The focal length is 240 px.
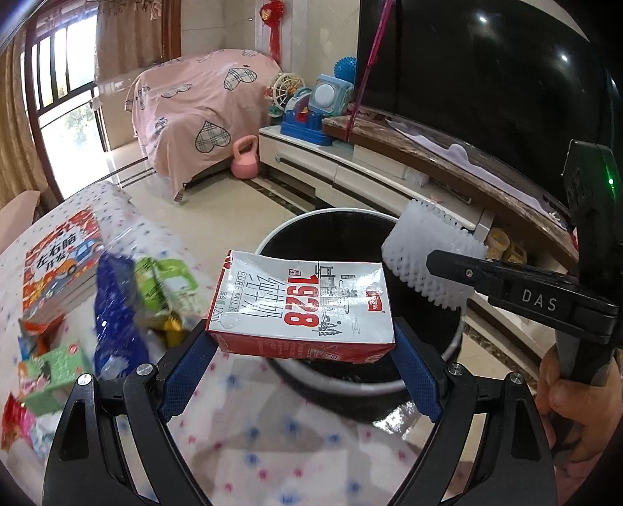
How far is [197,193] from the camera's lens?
1.290 metres

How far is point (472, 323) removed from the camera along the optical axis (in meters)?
0.716

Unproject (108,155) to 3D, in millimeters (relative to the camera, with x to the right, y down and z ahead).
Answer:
(-2479, -1310, 2186)

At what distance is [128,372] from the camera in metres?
0.126

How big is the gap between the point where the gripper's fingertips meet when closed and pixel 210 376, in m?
0.095

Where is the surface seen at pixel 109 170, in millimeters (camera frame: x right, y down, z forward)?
(-2014, -910, 1833)

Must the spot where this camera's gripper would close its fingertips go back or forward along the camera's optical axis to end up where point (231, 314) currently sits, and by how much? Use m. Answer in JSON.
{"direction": "back", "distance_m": 0.030}

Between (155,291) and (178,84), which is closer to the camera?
(155,291)

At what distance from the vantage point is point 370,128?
32.12 inches

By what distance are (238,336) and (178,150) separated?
1288 millimetres

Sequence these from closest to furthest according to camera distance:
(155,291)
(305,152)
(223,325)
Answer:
1. (223,325)
2. (155,291)
3. (305,152)

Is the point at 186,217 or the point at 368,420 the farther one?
the point at 186,217

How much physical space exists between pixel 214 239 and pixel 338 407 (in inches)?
38.26

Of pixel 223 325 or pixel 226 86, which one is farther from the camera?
pixel 226 86

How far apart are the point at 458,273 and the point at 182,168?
1332 mm

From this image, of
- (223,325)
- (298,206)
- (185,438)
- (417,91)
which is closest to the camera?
(223,325)

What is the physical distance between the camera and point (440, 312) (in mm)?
200

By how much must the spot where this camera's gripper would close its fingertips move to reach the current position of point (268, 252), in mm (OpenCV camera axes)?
(-29, -38, 104)

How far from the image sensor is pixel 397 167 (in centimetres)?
78.2

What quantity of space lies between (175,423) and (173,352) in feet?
0.372

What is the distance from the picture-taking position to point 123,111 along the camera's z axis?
6.810 ft

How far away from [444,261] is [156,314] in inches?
8.55

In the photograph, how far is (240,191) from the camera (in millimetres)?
1301

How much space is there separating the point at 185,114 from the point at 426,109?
118.1cm

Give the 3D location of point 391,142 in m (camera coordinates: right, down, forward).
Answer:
(0.324, -0.397, 0.727)

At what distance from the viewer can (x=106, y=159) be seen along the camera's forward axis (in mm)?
2096

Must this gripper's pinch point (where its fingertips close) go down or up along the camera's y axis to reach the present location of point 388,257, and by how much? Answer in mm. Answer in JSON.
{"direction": "up", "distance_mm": 34}
